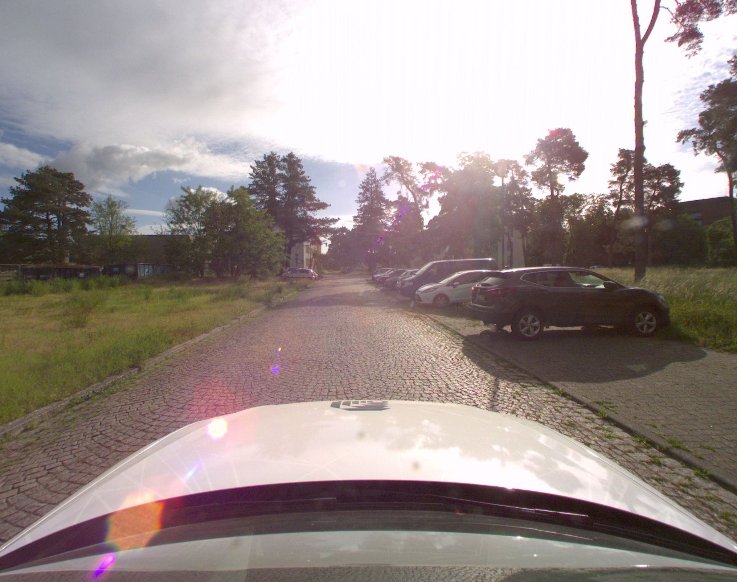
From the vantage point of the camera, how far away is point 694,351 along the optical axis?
6.64 m

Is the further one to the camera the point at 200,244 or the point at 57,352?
the point at 200,244

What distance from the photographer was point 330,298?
17574 mm

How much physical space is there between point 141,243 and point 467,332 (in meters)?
74.0

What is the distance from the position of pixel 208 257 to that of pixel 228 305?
76.2 ft

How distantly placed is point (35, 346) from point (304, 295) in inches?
551

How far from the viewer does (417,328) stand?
9.37 metres

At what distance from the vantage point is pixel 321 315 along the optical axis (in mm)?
11428

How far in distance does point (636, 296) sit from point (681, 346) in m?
1.31

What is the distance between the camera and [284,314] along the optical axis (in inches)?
482

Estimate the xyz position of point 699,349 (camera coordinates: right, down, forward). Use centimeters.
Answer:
(610, 105, 686)

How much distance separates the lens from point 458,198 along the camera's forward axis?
42062 millimetres

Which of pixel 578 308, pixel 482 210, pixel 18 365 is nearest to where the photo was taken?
pixel 18 365

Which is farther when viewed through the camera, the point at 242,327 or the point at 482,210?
the point at 482,210

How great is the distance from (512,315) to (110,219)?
71.7m

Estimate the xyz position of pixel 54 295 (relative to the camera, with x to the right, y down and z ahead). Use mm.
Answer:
(-16655, 240, 18020)

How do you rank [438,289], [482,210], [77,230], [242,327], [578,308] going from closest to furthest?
[578,308] < [242,327] < [438,289] < [482,210] < [77,230]

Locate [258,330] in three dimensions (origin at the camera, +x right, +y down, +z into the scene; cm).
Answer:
(-283, 99, 892)

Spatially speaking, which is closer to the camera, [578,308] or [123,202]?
[578,308]

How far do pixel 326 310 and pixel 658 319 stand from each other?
938 cm

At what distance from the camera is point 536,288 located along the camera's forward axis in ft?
25.9

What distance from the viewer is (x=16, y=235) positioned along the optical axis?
167 ft

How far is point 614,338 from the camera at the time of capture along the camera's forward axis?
7926 mm
